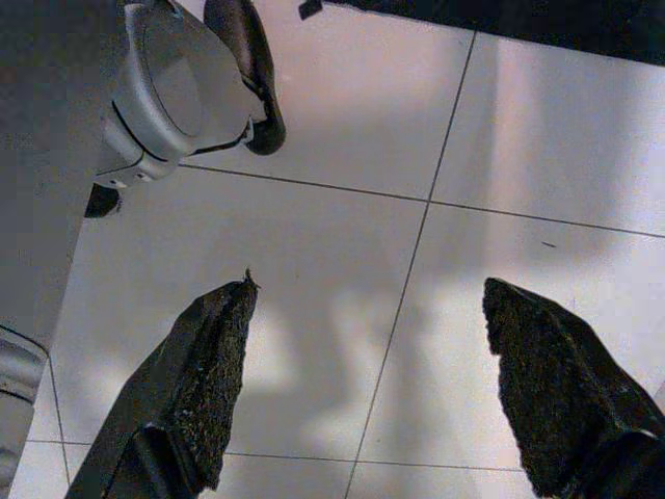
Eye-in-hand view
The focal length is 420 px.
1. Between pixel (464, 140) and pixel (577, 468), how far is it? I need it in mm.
584 mm
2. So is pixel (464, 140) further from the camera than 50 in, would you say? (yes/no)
no
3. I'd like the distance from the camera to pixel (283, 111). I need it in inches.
22.6 in
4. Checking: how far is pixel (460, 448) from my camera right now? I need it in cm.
86.7 cm
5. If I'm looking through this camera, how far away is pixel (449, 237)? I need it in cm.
66.4 cm
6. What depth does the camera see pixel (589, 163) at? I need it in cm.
62.9 cm
